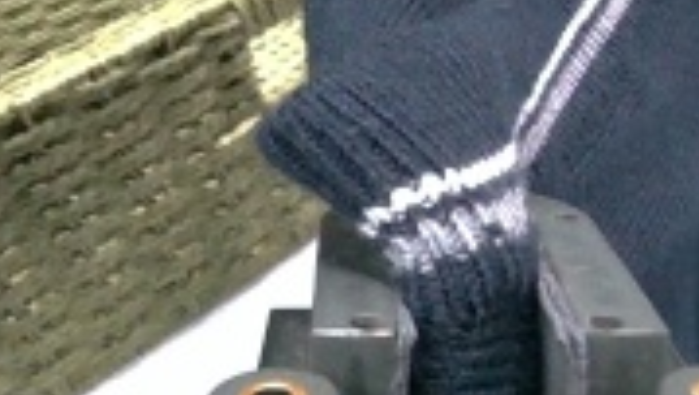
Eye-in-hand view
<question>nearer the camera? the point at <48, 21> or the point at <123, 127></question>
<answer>Pretty sure it's the point at <123, 127>.</answer>
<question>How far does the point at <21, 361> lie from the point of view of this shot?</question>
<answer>Somewhere near 301 millimeters.</answer>
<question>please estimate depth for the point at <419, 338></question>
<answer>Roughly 87 millimeters.</answer>
